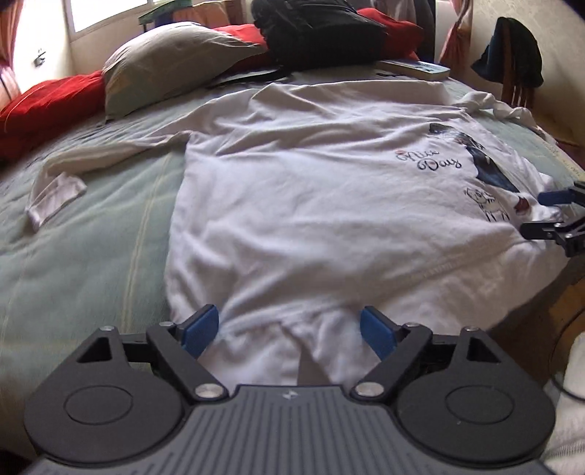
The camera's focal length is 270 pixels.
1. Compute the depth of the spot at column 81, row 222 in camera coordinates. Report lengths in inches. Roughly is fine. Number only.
11
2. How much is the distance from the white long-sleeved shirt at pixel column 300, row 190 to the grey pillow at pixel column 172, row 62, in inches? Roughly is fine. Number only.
24
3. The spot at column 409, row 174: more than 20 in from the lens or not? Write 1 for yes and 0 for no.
0
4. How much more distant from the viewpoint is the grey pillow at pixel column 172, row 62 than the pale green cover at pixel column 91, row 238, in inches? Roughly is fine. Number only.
12
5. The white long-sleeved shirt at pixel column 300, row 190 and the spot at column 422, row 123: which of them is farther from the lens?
spot at column 422, row 123
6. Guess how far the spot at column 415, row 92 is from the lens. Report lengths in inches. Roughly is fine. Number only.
15
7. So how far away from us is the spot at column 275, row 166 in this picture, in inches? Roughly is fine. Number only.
10
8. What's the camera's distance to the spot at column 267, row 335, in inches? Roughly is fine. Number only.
6
